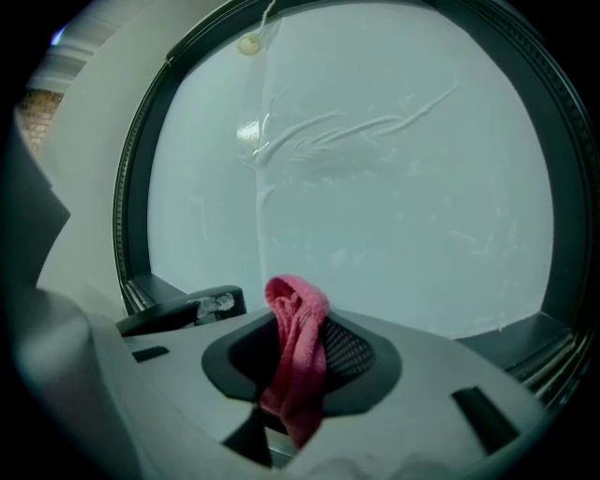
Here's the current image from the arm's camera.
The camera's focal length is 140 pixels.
Does the gap between the lens and the spot at pixel (382, 179) exceed 20 cm?
No
Does the gap between the lens and the spot at pixel (211, 177) exceed 23 cm?
No
Does the gap between the lens and the spot at pixel (361, 262) exceed 20 cm?
No
Does the gap between the lens and the spot at pixel (203, 283) exceed 50 cm?
No
Does the gap between the lens and the spot at pixel (372, 235) exceed 5 cm?
Yes
